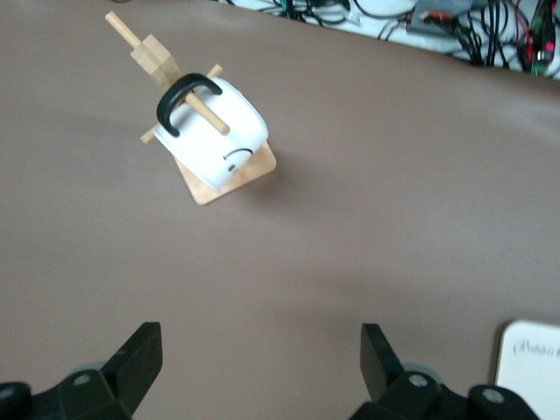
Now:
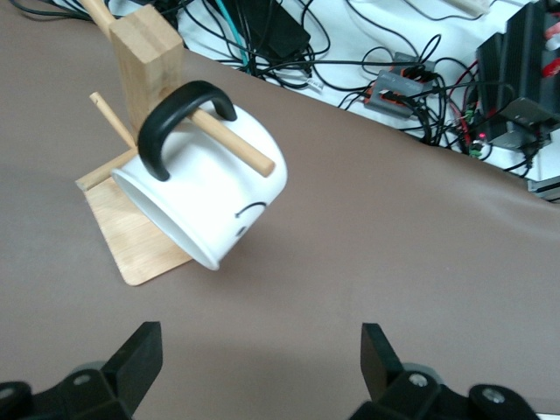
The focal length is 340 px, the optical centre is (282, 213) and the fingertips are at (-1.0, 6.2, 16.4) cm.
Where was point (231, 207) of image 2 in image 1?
[220, 152]
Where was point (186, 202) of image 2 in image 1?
[191, 150]
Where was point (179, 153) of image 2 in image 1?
[186, 118]
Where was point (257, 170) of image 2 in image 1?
[218, 130]
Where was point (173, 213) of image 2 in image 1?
[184, 157]
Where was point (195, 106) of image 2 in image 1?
[186, 91]
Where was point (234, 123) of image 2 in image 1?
[219, 96]
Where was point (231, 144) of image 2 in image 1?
[205, 115]
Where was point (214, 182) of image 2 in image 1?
[208, 136]
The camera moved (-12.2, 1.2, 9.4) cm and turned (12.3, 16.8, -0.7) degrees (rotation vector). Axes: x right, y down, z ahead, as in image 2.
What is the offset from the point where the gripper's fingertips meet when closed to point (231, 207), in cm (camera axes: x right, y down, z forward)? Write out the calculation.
Match in image 1: (220, 152)
Lens distortion: small
Without the rotation = (220, 152) rotated by (-12.3, -16.8, 0.7) degrees = (110, 222)
Shift in x = 110 - 231 = -121 px
Pixels from centre = 110 - 282 = -172 px
Depth = (focal length * move right - pixels from centre * move ahead) / shift = (340 * (-12.2) - (-172) * 9.4) / (-121) = (-4148 - (-1616.8)) / (-121) = -2531.2 / (-121) = 20.9 cm
Right of the camera = (x - centre x) * depth / focal length = (231 - 282) * 20.9 / 340 = -3.1 cm
Down from the camera = (y - centre y) * depth / focal length = (207 - 213) * 20.9 / 340 = -0.4 cm
From the fingertips = (right, down, depth) - fingertips = (-3.1, -0.4, 20.9) - (-1.0, 6.2, 16.4) = (-2.1, -6.6, 4.5) cm
Between the fingers? no
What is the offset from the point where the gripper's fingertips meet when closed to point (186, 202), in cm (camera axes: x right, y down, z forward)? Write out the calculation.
Match in image 1: (191, 150)
Lens distortion: small
Without the rotation = (191, 150) rotated by (-12.3, -16.8, 0.7) degrees = (74, 219)
Shift in x = 74 - 186 = -112 px
Pixels from centre = 74 - 282 = -208 px
Depth = (focal length * move right - pixels from centre * move ahead) / shift = (340 * (-12.2) - (-208) * 9.4) / (-112) = (-4148 - (-1955.2)) / (-112) = -2192.8 / (-112) = 19.6 cm
Right of the camera = (x - centre x) * depth / focal length = (186 - 282) * 19.6 / 340 = -5.5 cm
Down from the camera = (y - centre y) * depth / focal length = (202 - 213) * 19.6 / 340 = -0.6 cm
From the fingertips = (right, down, depth) - fingertips = (-5.5, -0.6, 19.6) - (-1.0, 6.2, 16.4) = (-4.5, -6.8, 3.2) cm
Between the fingers? no
